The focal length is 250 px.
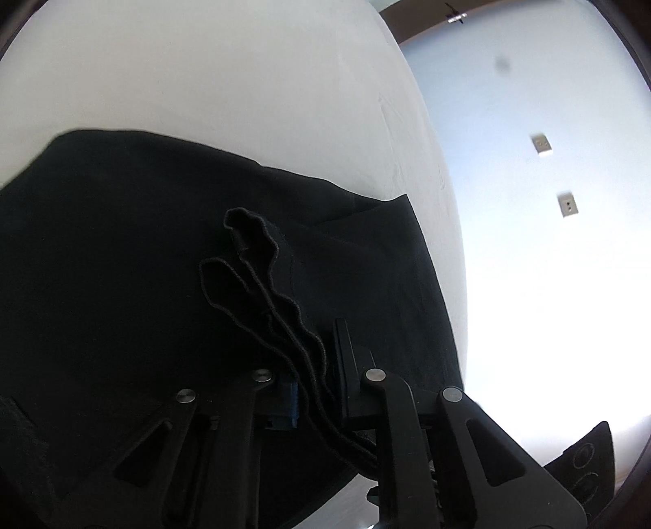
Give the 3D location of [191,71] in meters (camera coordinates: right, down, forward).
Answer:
(-0.097, -0.146, 0.128)

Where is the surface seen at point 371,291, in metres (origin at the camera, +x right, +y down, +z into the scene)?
(0.041, 0.019, 0.198)

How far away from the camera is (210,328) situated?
0.391 feet

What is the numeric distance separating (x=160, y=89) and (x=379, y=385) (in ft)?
0.683

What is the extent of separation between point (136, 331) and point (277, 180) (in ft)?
0.410

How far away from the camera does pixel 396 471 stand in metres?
0.043

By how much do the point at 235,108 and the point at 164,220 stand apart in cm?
10.2

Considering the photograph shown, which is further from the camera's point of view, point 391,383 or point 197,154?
point 197,154

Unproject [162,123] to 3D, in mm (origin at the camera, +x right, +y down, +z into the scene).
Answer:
(-98, -89, 117)

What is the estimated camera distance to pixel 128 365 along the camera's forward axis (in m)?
0.090

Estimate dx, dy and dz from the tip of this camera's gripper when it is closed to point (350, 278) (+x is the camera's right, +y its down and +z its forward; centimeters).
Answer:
(2.3, -2.6, 5.5)

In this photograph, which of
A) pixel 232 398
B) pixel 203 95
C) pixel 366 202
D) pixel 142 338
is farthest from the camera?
pixel 366 202

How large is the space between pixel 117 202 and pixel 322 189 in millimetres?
141

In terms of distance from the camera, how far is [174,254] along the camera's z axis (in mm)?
115

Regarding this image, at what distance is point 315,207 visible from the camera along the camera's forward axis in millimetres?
181

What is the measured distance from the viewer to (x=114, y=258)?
3.73 inches

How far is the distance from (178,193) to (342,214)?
4.94 inches

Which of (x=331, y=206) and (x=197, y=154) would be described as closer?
(x=197, y=154)

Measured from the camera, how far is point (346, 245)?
7.37 inches

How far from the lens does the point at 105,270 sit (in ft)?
0.300

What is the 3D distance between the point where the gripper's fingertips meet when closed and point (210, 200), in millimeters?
96

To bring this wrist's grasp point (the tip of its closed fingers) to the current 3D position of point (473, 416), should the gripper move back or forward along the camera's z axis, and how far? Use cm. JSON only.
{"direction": "back", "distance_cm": 7.1}

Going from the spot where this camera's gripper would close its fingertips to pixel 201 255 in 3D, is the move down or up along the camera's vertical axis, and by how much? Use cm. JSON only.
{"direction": "up", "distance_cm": 4.1}

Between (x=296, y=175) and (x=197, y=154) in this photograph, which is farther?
(x=296, y=175)

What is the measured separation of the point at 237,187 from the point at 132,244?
0.071m

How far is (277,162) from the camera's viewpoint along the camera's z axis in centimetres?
17.7

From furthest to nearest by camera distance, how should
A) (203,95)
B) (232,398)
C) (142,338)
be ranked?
(203,95), (142,338), (232,398)
